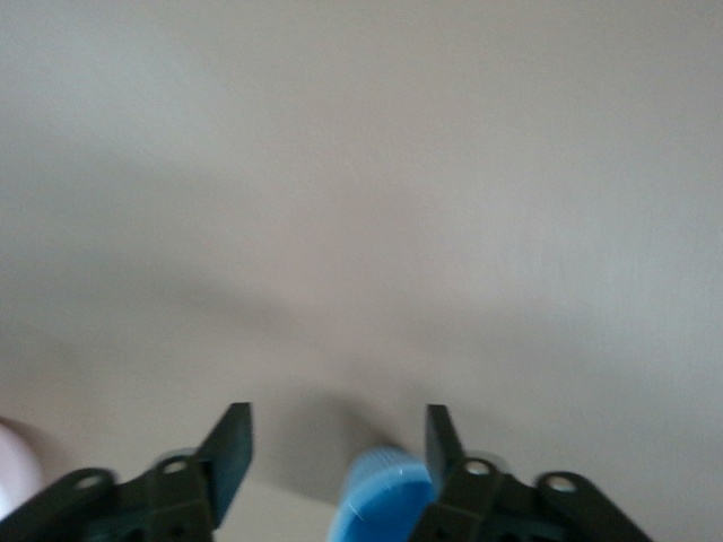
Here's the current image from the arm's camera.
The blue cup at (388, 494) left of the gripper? Nope.
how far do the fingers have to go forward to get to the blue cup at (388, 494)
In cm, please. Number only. 8.3
